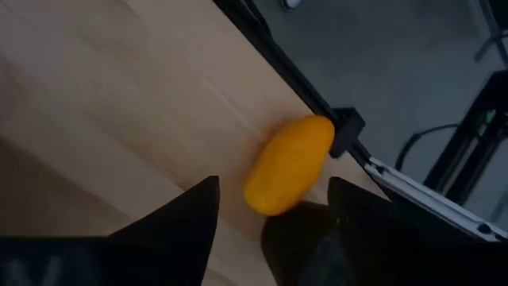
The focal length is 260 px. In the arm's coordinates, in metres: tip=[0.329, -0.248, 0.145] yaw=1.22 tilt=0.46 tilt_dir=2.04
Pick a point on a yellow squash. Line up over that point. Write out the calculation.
Yellow squash: at (286, 170)
Where the gripper would land: (217, 163)
Error right in the picture ≈ 0.054 m
Error up in the picture ≈ -0.005 m
Picture right, in the arm's axes = (cos(yaw), sin(yaw)) = (cos(1.22), sin(1.22)) = (0.344, 0.939)
Picture up, in the arm's axes = (-sin(yaw), cos(yaw)) = (-0.939, 0.344)
Move = error right × picture right + error up × picture up = 0.054 × (0.344, 0.939) + (-0.005) × (-0.939, 0.344) = (0.023, 0.049) m
Target = tip + move = (0.329, -0.248) + (0.023, 0.049) = (0.352, -0.199) m
Length of the move = √(0.023² + 0.049²) = 0.054 m
Lined up before moving (within 0.02 m)? 0.054 ≥ 0.02, so no
